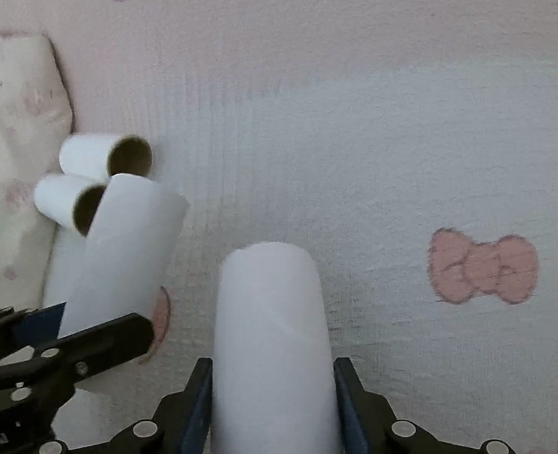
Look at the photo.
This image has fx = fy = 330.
Q1. Compute the depth of the point at (x=85, y=306) in camera coordinates. I need it in inches. Just the number.
A1. 5

Q2. Depth reading at the point at (x=368, y=167)? I need it in inches. Just the number.
A2. 8

Q3. From this vantage point, how far off is the point at (x=99, y=138)? I need it in inches. Just the number.
A3. 9

Q4. Can you tell how far the point at (x=364, y=191) is from the camera? I need it in inches. Just the number.
A4. 7

Q5. Work out how far the point at (x=252, y=71) is from the camera's viewpoint. I need it in inches. Just the number.
A5. 9

Q6. Calculate the distance from the point at (x=368, y=167) to the point at (x=85, y=306). I need it in inches. Just the number.
A6. 7

